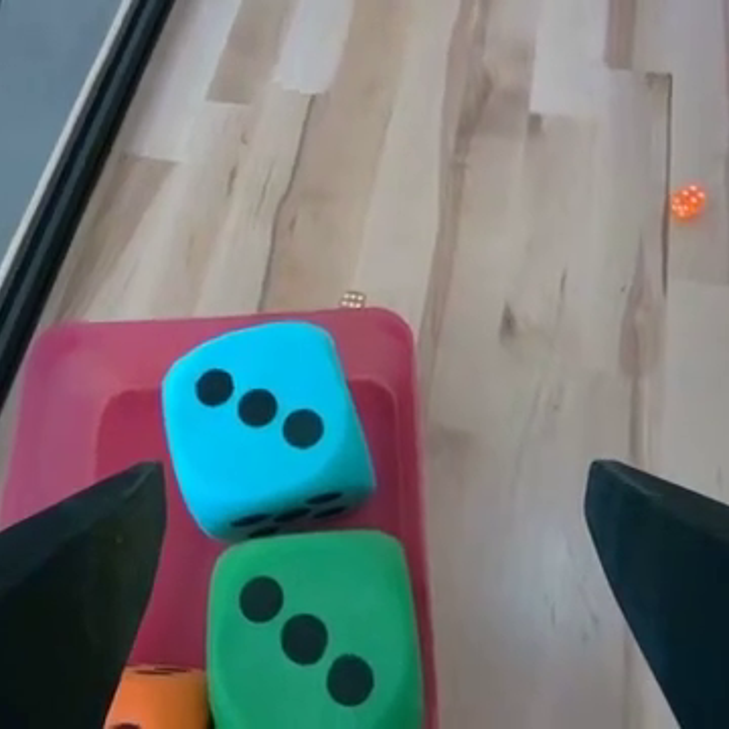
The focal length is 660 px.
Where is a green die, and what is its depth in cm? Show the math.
Location: (312, 636)
Opposite edges: (209, 629), (416, 629)
Apparent size = 416 − 209 = 207 px
Physical size ≈ 7.7 cm
Distance from the camera = focal length × physical size ÷ apparent size = 660 × 7.7 ÷ 207 = 24.6 cm
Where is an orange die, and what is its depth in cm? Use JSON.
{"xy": [160, 699], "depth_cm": 23.9}
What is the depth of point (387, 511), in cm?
33.3
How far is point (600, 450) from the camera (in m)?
0.336
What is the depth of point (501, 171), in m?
0.409
